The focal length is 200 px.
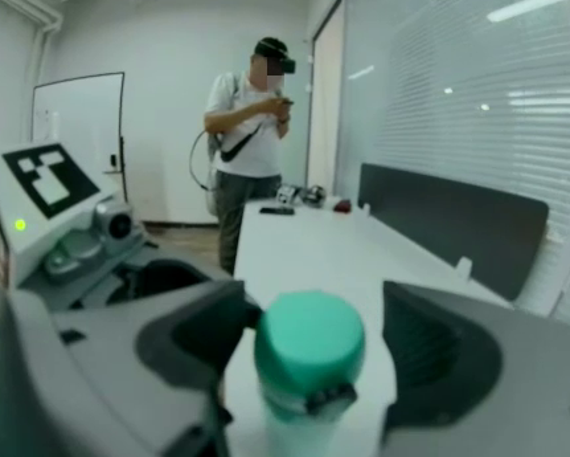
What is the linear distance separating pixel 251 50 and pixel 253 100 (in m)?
1.666

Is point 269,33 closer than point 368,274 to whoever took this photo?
No

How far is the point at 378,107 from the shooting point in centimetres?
76.6

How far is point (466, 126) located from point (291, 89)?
6.773ft

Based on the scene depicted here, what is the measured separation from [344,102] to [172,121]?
2084mm

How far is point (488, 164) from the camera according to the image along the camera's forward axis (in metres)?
0.340

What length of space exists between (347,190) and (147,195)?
2.529m

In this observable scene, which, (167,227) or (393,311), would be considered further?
(167,227)

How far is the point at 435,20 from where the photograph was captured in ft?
1.062

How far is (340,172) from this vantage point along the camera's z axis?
4.207 ft

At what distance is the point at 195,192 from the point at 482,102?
8.960 ft

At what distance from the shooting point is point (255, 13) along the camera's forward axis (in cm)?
158.2

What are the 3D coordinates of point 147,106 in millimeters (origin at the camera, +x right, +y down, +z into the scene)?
(-1771, -1408, 1932)

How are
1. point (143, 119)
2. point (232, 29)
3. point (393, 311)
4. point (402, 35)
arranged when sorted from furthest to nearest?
point (143, 119)
point (232, 29)
point (402, 35)
point (393, 311)

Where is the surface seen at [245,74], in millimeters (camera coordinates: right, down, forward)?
(-253, -863, 919)

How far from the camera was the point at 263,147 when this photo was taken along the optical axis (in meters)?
1.051

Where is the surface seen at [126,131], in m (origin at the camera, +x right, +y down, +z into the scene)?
(-2.085, -1.118, 2.014)

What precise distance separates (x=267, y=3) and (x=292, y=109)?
5.110 feet

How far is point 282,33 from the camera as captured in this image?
1.726 metres

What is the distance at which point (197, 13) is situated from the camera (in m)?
1.504

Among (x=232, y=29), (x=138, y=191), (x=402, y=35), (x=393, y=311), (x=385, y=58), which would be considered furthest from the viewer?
(x=138, y=191)

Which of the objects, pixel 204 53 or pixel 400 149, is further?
pixel 204 53

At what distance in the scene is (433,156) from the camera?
1.715 feet
